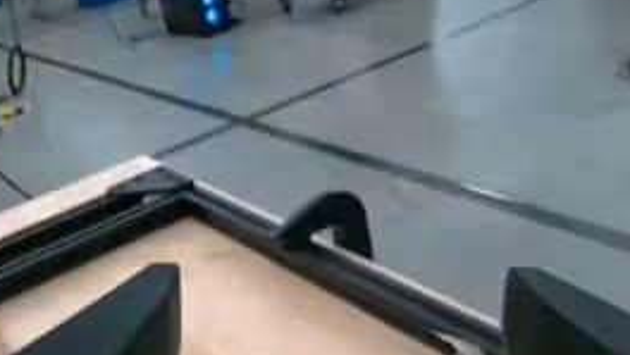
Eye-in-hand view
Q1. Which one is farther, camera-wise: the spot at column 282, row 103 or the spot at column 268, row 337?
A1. the spot at column 282, row 103

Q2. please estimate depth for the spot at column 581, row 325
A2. 0.09 m

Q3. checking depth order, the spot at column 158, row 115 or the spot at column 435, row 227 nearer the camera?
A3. the spot at column 435, row 227

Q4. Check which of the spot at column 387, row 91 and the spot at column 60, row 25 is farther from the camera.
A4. the spot at column 60, row 25

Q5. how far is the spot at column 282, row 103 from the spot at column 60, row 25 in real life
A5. 3.11 m

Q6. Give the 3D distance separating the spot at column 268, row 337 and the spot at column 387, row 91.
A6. 3.14 m

